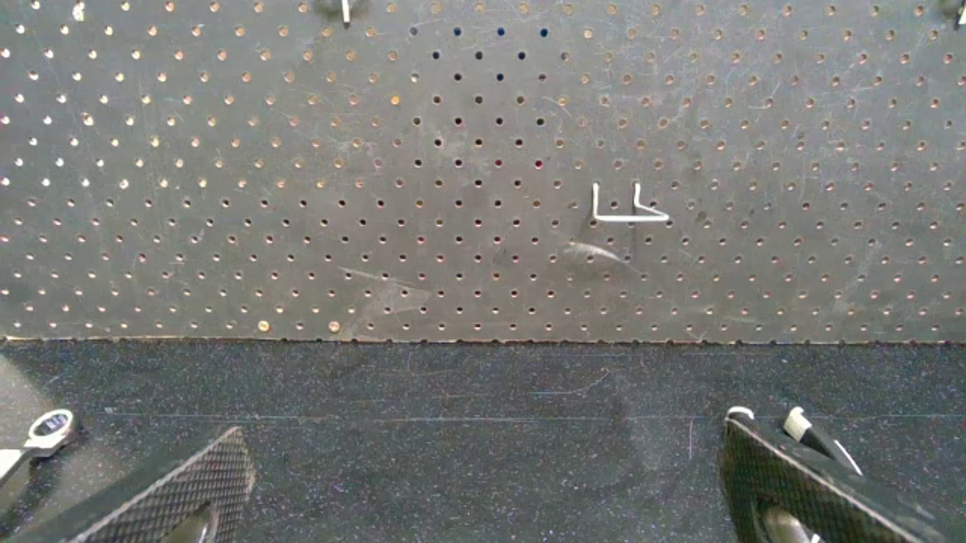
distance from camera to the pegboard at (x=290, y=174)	0.319 m.
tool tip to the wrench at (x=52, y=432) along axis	0.129 m.
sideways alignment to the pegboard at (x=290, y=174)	Left: 0.135 m.
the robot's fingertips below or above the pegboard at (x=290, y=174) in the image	Below.
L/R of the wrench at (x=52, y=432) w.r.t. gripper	Left.
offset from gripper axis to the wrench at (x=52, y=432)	Left: 0.260 m, down: 0.140 m.
